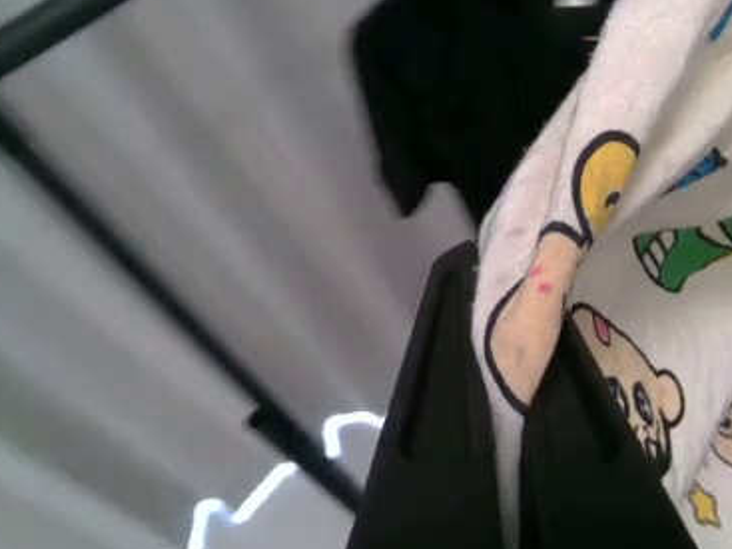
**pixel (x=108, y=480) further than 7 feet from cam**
no

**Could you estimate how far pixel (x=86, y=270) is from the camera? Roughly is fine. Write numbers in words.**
four feet

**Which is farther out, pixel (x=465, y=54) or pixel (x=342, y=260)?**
pixel (x=342, y=260)

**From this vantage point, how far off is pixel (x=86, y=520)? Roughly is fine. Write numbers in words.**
five feet

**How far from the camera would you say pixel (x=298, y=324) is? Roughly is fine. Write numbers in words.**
five feet

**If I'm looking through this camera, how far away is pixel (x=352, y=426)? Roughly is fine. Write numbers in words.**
five feet

